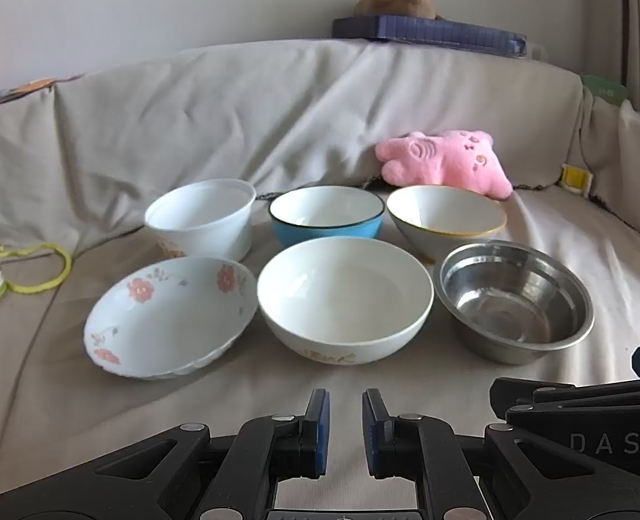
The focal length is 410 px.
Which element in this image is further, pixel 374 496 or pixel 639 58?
pixel 639 58

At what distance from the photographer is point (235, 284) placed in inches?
17.32

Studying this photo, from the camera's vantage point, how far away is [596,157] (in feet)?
2.501

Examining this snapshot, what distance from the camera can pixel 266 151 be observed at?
2.282 feet

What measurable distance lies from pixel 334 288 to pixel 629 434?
0.352 m

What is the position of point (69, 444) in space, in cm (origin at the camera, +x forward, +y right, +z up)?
(29.5, -22.9, -15.8)

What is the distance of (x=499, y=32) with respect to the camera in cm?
69.0

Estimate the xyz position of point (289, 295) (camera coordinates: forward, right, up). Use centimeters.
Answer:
(40.0, -2.9, -3.4)

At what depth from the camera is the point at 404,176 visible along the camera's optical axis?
0.693 meters

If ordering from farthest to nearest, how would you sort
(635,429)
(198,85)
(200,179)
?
(200,179) → (198,85) → (635,429)

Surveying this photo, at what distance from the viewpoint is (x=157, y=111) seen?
626 millimetres

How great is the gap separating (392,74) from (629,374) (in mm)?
620

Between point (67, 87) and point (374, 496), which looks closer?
point (374, 496)

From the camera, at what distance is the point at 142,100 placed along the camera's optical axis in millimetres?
613

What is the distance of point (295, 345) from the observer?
1.088 ft

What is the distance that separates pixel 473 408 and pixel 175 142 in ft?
1.965

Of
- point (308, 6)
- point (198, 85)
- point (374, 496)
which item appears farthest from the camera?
point (308, 6)

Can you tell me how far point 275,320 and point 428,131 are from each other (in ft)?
1.867

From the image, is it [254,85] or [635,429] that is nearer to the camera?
[635,429]

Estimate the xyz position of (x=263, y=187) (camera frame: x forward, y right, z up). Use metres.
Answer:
(0.704, -0.098, 0.126)

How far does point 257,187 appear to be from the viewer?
70.3cm

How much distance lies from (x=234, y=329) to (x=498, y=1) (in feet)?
3.561

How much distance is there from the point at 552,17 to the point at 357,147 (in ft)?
2.774
